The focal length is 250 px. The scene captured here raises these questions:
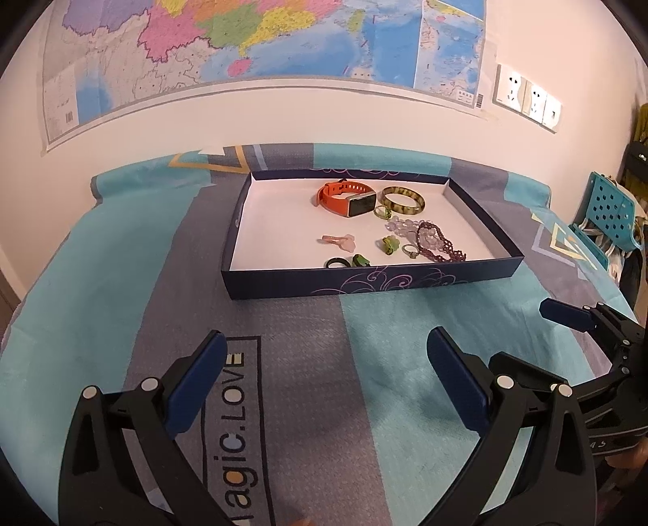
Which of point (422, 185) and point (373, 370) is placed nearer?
point (373, 370)

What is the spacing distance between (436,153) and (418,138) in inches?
1.96

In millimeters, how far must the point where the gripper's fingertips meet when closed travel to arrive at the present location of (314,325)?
50

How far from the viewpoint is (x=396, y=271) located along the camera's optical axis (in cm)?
18.9

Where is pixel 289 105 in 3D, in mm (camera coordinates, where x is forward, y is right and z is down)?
(326, -55, -239)

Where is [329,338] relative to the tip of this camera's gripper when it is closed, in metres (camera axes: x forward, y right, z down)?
(0.040, 0.002, 0.021)

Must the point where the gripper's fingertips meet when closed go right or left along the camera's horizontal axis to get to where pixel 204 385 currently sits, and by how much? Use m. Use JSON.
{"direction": "left", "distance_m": 0.047}

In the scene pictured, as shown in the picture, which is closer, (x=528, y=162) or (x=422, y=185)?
(x=422, y=185)

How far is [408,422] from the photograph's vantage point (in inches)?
4.93

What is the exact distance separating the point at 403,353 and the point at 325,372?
57 millimetres

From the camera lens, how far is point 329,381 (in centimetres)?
14.6

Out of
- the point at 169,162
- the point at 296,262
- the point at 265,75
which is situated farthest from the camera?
the point at 169,162

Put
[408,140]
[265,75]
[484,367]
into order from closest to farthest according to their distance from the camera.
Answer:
[484,367] < [265,75] < [408,140]

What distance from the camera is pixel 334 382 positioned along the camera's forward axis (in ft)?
0.480

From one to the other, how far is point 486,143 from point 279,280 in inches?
19.05

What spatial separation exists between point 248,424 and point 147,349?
0.317 ft

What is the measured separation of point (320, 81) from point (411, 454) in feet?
1.437

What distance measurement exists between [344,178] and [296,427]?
0.966 ft

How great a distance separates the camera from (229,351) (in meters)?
0.155

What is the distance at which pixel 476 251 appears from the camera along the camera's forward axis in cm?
25.7

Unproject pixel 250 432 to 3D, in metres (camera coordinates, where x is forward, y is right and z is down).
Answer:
(0.115, -0.044, 0.101)

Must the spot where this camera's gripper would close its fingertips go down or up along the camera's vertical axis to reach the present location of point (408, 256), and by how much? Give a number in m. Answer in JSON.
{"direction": "up", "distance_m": 0.039}

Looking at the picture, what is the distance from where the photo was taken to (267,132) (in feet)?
1.146

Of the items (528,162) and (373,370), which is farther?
(528,162)

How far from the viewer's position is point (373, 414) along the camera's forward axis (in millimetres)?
130

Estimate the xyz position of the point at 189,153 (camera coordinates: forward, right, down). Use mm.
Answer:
(333, -221, -174)

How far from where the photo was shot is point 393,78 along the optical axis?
307 mm
